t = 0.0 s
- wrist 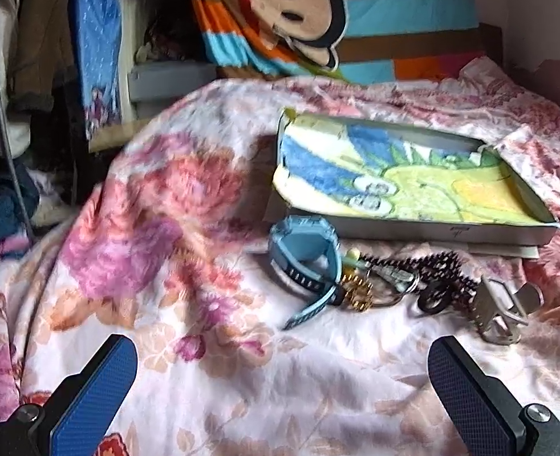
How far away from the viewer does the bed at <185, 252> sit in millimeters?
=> 280 mm
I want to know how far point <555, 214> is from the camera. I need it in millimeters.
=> 387 mm
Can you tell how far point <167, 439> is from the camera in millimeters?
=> 164 mm
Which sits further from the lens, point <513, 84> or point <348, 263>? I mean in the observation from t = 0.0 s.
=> point <513, 84>
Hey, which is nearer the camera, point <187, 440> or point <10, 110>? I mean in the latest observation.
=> point <187, 440>
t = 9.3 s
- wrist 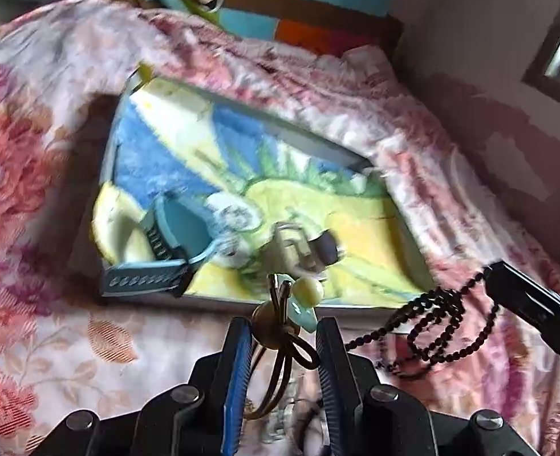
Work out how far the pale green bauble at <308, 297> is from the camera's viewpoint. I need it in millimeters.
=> 131 mm
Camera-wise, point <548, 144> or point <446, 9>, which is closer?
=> point <548, 144>
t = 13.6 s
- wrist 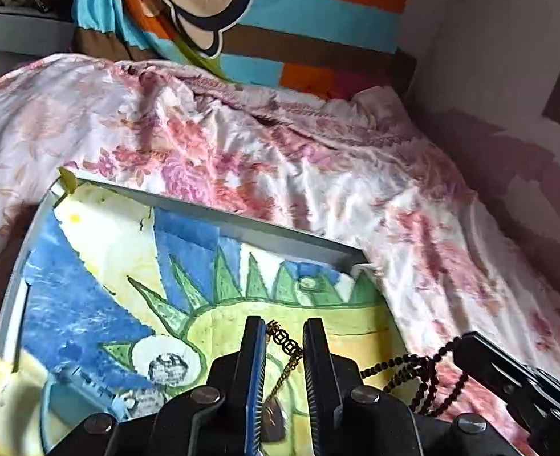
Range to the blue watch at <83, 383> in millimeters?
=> 163 mm
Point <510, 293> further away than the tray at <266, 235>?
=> yes
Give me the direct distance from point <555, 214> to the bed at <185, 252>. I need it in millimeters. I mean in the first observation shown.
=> 483 mm
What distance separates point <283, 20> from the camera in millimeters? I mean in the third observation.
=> 1322 mm
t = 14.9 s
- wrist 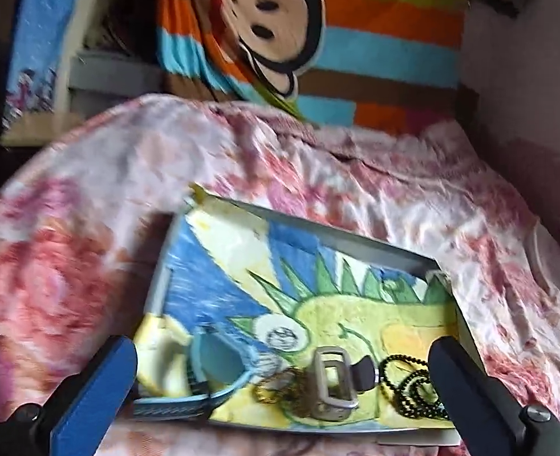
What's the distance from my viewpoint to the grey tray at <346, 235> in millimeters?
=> 443 mm
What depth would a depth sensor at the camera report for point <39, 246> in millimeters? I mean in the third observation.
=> 232 mm
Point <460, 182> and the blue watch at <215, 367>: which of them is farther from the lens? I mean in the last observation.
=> point <460, 182>
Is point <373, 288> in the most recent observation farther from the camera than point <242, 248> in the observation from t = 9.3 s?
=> yes
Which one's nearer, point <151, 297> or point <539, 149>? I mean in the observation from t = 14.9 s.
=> point <151, 297>
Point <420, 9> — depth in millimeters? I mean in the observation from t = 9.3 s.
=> 1623 mm
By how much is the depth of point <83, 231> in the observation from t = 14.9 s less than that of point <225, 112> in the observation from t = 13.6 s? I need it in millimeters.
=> 610 mm
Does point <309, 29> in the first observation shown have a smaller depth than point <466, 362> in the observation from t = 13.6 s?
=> no
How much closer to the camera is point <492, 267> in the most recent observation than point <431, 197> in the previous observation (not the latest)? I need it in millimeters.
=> 378 mm
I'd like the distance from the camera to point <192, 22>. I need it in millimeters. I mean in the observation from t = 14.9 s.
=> 1091 mm
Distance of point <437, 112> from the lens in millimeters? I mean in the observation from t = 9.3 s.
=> 1485 mm
